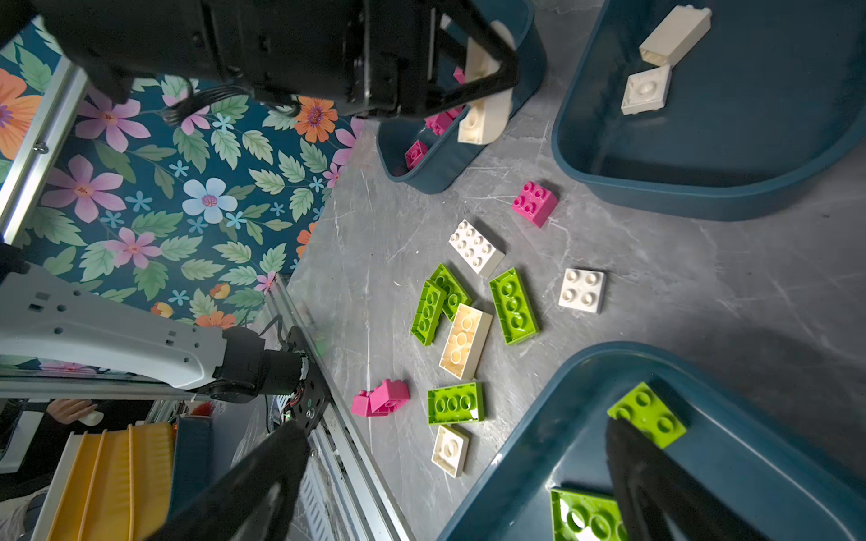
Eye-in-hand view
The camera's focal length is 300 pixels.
If this photo were mirrored left to right, would the square green brick at x=642, y=408 end up on the left half?
yes

By the rule that equal-sized things look smaller with distance, which of two equal-sized objects at these positions would seem smallest, the magenta square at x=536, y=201 or the square green brick at x=642, y=408?
the magenta square

Would the camera flash's light be stronger by the time it reached the square green brick at x=642, y=408 than at the magenta square?
yes

